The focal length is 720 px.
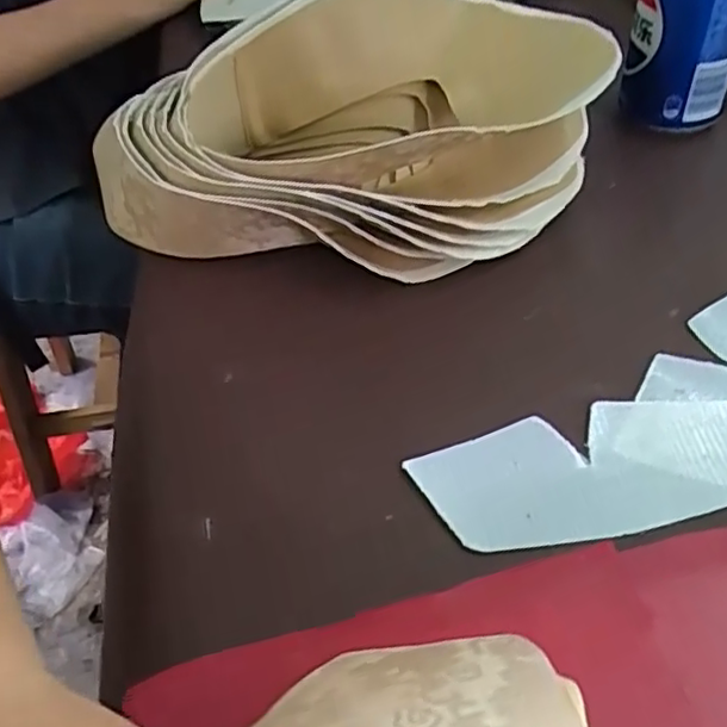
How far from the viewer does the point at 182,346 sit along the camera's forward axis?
1.467 ft

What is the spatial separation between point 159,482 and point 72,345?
100.2 centimetres

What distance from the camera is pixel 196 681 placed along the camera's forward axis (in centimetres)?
23.1

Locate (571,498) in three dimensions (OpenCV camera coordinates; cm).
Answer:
(8.5, 5.5, 29.2)

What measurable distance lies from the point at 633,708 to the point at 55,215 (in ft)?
2.345

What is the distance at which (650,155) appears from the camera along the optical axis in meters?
0.466

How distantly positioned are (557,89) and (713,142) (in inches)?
5.87

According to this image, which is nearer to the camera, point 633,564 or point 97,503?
point 633,564

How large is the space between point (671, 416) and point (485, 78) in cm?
21.9

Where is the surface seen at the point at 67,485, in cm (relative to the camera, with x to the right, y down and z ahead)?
(-48.9, 20.2, 118.1)

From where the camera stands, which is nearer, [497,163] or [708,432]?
[708,432]

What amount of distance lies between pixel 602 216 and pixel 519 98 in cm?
8.1

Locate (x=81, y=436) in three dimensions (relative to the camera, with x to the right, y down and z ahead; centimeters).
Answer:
(-47.4, 12.3, 120.4)

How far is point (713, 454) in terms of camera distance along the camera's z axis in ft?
0.985

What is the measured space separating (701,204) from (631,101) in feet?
0.332

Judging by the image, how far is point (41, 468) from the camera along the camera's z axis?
1103mm

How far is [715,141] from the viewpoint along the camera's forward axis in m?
0.475

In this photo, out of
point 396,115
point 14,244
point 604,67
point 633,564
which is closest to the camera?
point 633,564

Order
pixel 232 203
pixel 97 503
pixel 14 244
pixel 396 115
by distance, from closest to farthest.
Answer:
pixel 232 203 → pixel 396 115 → pixel 14 244 → pixel 97 503

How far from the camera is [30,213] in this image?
28.66 inches

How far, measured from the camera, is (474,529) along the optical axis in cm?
28.2

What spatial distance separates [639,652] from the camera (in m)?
0.222

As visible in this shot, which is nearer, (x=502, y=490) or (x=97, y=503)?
(x=502, y=490)
